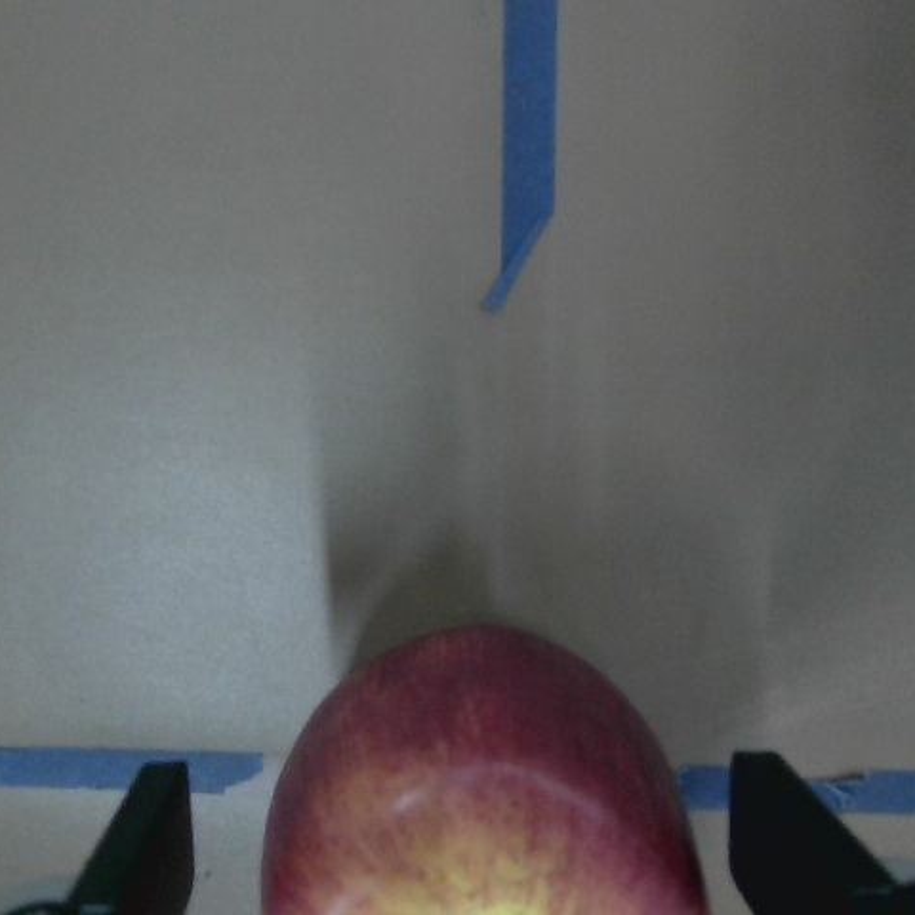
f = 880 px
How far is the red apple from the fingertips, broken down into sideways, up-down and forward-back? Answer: Right 0.1 cm, up 1.5 cm, back 2.9 cm.
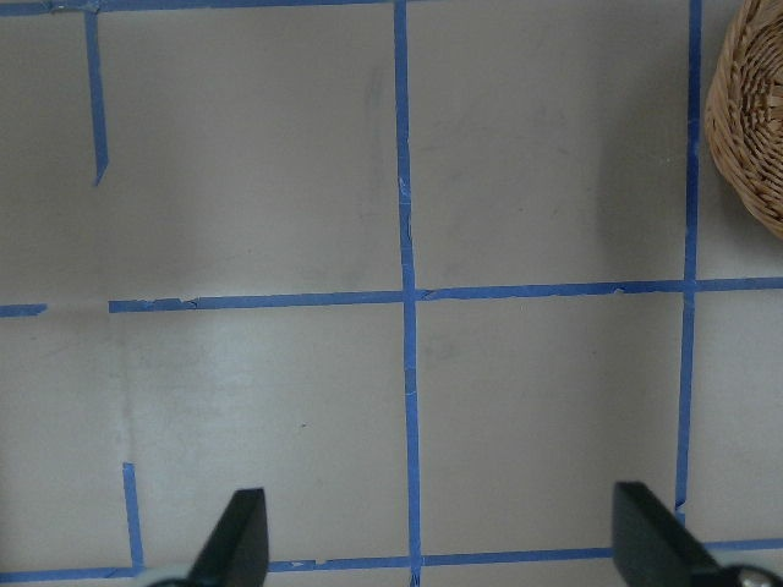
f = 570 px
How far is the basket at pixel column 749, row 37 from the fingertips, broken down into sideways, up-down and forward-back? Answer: Right 23.3 cm, up 21.4 cm, forward 24.8 cm.
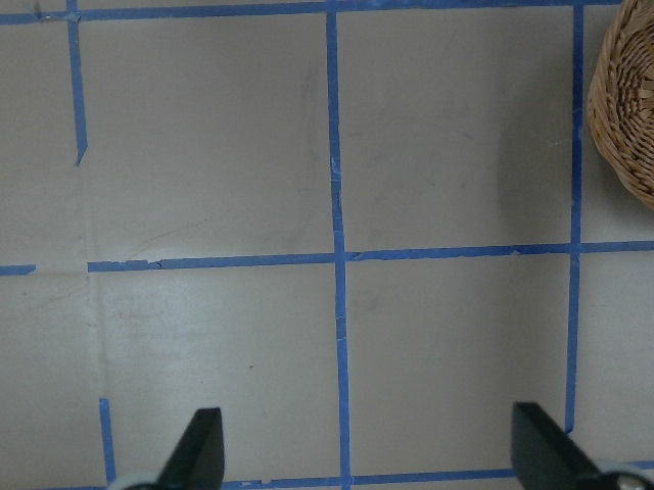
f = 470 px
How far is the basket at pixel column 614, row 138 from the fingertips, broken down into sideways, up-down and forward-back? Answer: Right 22.4 cm, up 12.5 cm, forward 24.2 cm.
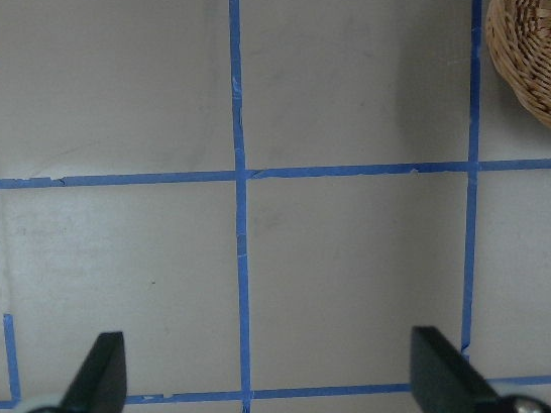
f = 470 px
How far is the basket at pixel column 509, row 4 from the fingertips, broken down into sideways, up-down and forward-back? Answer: Right 21.9 cm, up 17.5 cm, forward 24.2 cm.
